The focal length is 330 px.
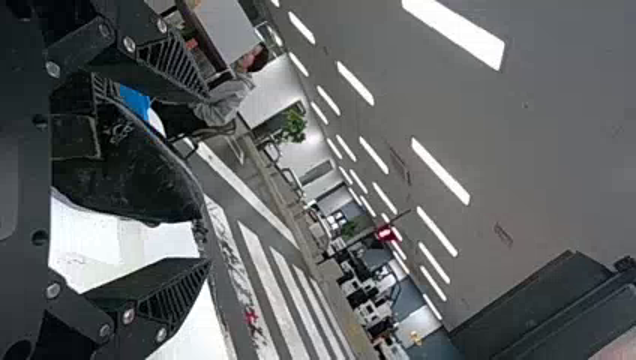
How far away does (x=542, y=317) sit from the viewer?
4.373 feet

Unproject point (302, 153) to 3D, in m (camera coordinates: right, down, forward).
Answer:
(-0.539, -0.640, 8.441)

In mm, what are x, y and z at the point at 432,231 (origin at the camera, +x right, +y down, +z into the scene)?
(2191, 1066, 6504)

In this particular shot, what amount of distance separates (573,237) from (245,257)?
10.202 ft

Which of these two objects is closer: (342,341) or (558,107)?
(558,107)

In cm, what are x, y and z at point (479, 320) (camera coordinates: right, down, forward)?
(69.9, 63.6, 144.9)

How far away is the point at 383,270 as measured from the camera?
9478mm

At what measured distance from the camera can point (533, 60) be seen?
7.379 ft

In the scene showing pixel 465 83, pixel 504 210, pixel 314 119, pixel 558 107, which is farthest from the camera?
pixel 314 119

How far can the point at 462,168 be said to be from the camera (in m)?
4.089

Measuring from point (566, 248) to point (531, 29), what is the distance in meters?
2.105

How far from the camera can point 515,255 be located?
409.6cm

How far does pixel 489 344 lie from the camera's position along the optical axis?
1349 mm

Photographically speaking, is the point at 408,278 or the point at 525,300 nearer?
the point at 525,300

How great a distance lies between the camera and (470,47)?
2665 millimetres

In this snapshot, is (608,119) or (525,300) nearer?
(525,300)

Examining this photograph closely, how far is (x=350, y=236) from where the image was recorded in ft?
28.298

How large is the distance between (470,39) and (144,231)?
2.843 meters

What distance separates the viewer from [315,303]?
5.377 metres

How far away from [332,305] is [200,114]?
555.9 centimetres

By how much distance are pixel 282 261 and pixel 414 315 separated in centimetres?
594.9

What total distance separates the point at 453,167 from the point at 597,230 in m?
1.843

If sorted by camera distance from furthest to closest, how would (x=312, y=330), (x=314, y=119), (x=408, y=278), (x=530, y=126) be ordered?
(x=408, y=278), (x=314, y=119), (x=312, y=330), (x=530, y=126)
